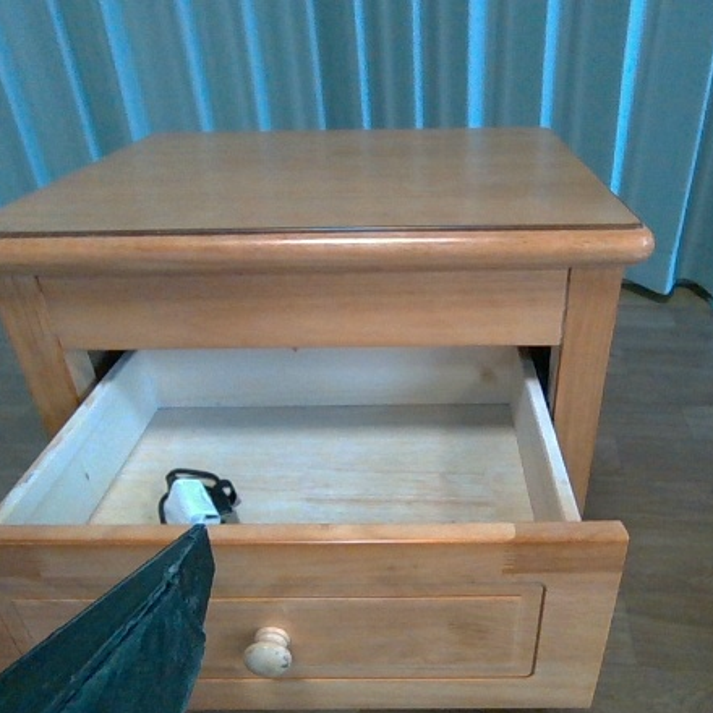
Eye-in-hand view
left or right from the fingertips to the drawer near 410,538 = left
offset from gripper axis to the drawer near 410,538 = left by 1 cm, down by 15 cm
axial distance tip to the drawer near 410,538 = 16 cm
